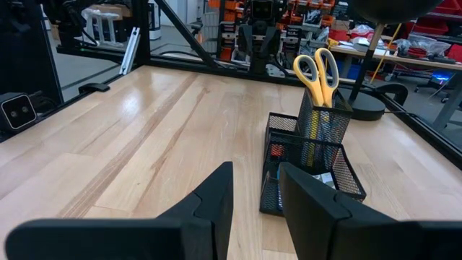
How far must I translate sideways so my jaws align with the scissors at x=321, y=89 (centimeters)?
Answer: 11.2 cm right
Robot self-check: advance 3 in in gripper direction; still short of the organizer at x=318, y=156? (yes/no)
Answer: yes
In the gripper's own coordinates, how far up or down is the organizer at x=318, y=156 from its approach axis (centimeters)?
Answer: 9.5 cm down
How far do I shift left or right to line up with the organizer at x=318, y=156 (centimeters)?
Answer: 11.3 cm right
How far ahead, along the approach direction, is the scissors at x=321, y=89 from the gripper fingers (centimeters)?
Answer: 22.2 cm
